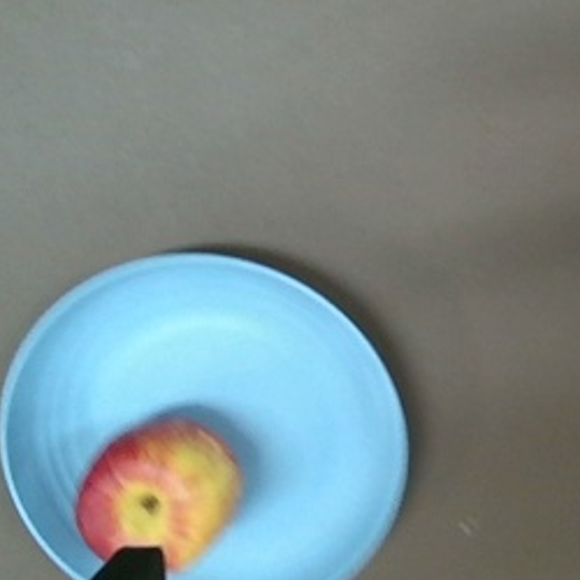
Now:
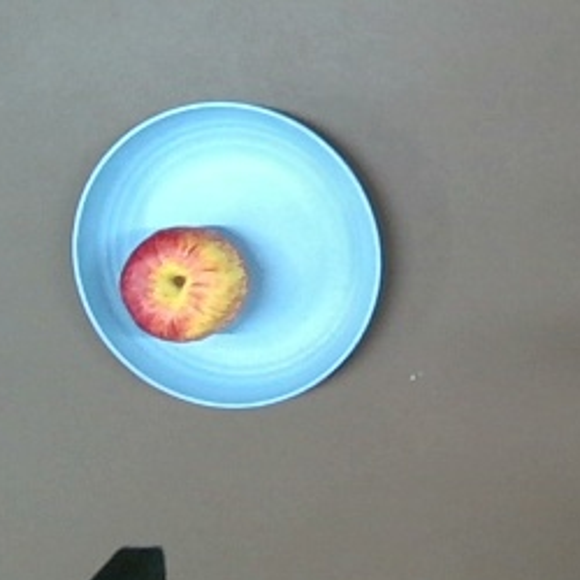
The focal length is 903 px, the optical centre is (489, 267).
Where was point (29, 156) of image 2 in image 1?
out of view
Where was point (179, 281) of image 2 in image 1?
[151, 504]
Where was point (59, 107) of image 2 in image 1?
out of view
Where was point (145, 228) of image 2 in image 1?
[92, 426]
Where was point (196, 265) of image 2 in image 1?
[167, 479]
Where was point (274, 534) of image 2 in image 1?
out of view
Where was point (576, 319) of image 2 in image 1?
out of view
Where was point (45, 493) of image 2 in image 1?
out of view
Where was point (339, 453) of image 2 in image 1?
out of view
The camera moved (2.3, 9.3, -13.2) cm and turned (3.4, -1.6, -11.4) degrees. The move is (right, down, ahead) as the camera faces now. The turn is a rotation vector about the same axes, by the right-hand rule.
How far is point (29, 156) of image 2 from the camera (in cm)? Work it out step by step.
Match in image 1: out of view, so can't triangulate
Estimated depth ≈ 58.6 cm
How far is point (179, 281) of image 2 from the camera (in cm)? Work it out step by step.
Match in image 1: (151, 504)
Lens distortion: small
With the camera's turn undone = (151, 504) rotated by (-3.4, 1.6, 11.4) degrees = (129, 489)
Disparity in y = 489 - 281 = 208 px
Pixels from centre = 489 - 267 = 222 px
Depth = (focal length * move down - pixels from centre * move ahead) / disparity = (903 * 9.3 - 222 * (-13.2)) / 208 = (8397.9 - (-2930.4)) / 208 = 11328.3 / 208 = 54.5 cm
